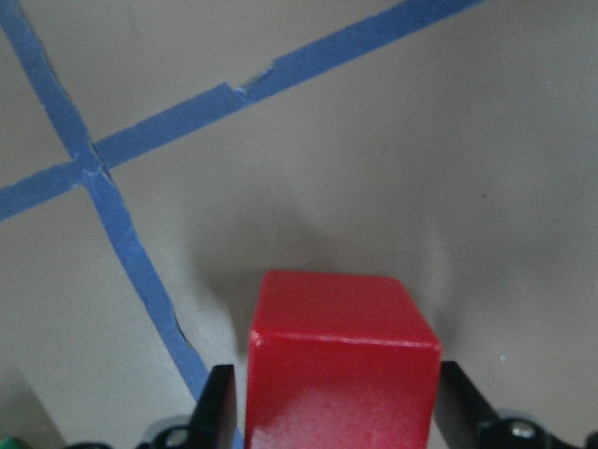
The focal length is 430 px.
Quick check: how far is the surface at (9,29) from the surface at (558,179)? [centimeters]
It's about 18.8 cm.
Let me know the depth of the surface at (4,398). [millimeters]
Roughly 167 mm from the viewpoint.
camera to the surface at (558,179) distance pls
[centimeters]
14.9 cm.
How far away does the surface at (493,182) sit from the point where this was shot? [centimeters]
Its depth is about 15.0 cm.
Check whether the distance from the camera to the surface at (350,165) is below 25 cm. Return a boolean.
true
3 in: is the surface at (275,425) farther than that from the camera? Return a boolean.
true
